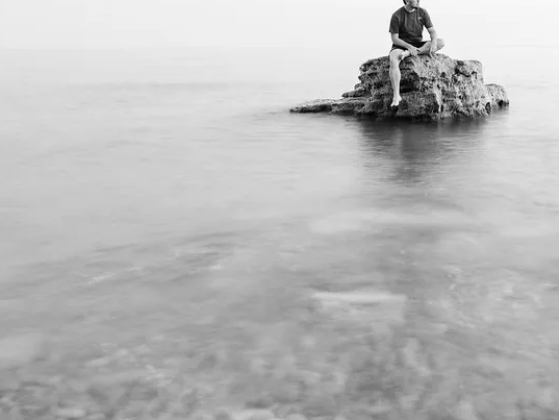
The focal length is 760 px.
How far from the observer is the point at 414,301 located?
500 centimetres

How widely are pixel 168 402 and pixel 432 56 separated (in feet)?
36.8

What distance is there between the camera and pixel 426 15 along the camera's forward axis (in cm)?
1327

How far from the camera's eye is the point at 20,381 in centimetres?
421

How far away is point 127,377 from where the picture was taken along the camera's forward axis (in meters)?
4.17

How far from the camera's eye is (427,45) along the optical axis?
44.6 feet

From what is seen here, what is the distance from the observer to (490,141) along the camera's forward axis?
11.6m

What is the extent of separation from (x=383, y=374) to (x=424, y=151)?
7202 mm

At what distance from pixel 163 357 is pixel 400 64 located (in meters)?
10.3

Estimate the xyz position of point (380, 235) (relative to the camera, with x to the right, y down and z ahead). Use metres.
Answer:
(0.94, 0.21, 6.74)

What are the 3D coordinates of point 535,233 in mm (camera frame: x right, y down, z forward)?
(2301, 215, 6484)

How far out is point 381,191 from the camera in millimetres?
8443

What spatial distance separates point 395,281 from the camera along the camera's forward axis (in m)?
5.45

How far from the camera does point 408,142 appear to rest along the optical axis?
11620mm

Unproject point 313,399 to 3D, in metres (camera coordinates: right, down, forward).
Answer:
(0.20, 0.90, 3.77)

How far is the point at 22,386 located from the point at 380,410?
1823 millimetres
